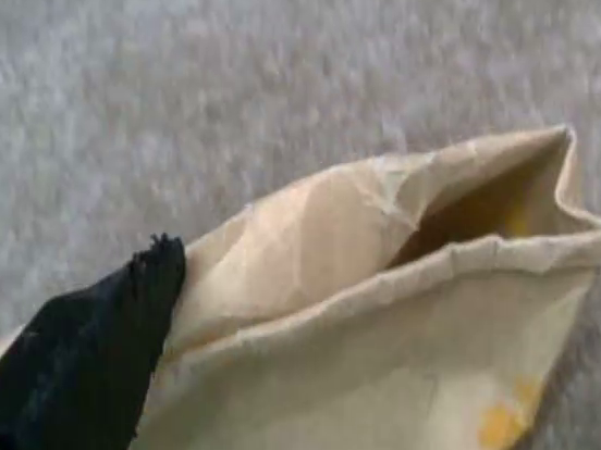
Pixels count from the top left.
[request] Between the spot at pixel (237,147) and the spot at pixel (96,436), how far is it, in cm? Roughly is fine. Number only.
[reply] 11
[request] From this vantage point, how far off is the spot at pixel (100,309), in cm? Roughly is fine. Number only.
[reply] 10
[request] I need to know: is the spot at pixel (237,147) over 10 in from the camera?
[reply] No
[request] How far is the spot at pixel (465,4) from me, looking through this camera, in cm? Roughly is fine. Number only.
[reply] 20
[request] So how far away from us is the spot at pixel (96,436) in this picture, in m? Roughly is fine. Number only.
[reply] 0.09
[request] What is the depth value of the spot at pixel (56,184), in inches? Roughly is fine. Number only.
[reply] 8
